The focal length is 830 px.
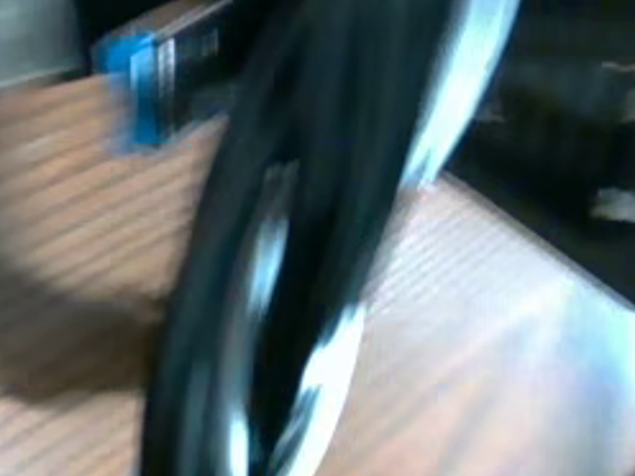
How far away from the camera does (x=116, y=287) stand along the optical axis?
13.6 cm

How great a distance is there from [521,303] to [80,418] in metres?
0.19

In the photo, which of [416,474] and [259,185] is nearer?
[259,185]

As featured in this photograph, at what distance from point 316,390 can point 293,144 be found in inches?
1.01

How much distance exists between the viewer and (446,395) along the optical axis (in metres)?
0.26

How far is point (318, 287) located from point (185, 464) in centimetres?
2.3

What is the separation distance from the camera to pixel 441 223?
23.1 centimetres

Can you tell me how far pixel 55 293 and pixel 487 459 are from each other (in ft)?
0.71

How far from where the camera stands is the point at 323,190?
8.8cm

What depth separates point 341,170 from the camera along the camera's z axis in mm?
89

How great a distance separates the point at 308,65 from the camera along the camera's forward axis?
90 millimetres

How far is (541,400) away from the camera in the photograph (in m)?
0.34

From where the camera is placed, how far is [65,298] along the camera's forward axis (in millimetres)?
127

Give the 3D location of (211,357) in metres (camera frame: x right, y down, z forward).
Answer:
(-0.010, 0.012, 0.080)

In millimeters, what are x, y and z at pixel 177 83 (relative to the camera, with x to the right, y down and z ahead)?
(-18, -19, 103)

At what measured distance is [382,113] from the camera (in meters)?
0.09

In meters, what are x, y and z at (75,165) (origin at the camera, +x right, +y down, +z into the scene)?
(-0.037, -0.011, 0.123)

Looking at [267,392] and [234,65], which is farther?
[234,65]

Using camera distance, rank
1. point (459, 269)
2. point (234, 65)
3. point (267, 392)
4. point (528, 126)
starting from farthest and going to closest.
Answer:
point (459, 269) → point (528, 126) → point (234, 65) → point (267, 392)

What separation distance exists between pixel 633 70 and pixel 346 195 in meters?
0.06

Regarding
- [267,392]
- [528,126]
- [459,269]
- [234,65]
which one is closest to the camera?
[267,392]
